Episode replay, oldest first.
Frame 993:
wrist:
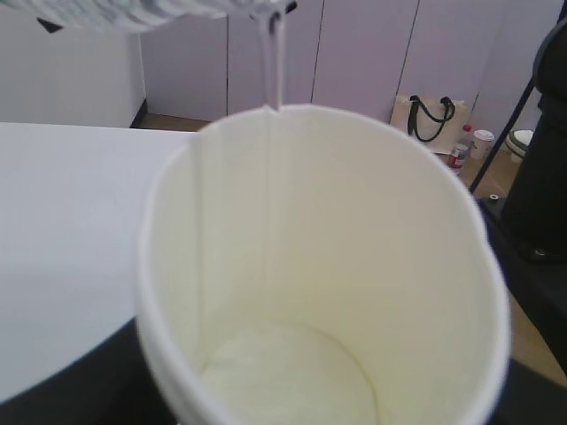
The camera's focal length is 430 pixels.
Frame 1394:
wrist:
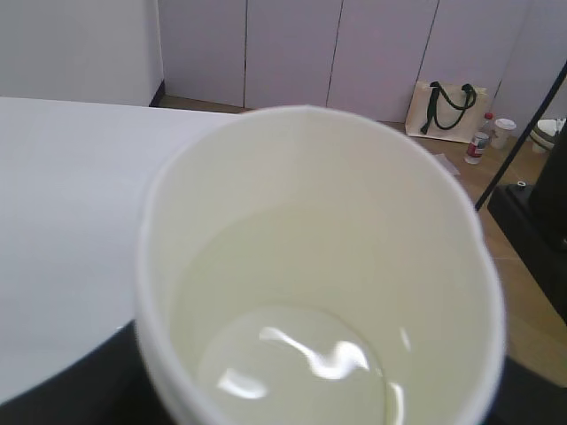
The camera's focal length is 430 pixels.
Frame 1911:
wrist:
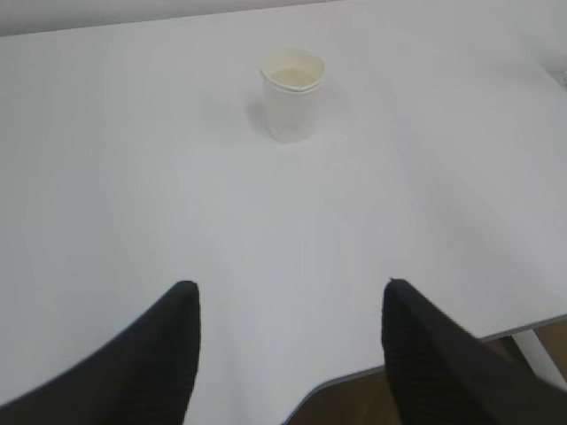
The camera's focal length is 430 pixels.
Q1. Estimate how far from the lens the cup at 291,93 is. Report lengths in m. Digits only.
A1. 0.44

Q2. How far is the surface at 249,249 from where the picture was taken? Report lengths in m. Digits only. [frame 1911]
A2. 0.40

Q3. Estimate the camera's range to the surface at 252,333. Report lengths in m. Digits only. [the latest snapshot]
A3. 0.35

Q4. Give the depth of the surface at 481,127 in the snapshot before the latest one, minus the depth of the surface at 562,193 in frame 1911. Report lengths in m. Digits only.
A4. 1.76

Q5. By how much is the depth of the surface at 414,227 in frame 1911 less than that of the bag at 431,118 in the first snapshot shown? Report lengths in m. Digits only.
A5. 1.74

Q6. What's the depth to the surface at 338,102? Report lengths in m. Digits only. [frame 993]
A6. 2.10

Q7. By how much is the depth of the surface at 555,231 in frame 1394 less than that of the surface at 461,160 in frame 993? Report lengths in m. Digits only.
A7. 1.88

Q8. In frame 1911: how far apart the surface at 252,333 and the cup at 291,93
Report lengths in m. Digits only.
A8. 0.24

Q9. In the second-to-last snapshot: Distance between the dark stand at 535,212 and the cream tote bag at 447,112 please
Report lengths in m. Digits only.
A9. 1.99

